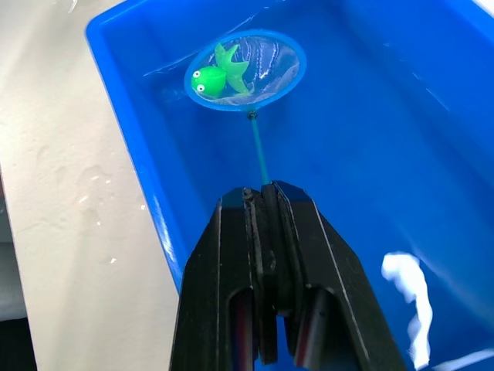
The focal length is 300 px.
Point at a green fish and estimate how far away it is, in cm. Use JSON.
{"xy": [210, 80], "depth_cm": 18.8}
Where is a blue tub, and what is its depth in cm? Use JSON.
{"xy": [424, 114], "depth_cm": 18.9}
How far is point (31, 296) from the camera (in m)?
0.217
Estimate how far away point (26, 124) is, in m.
0.282
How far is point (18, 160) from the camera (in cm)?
26.6
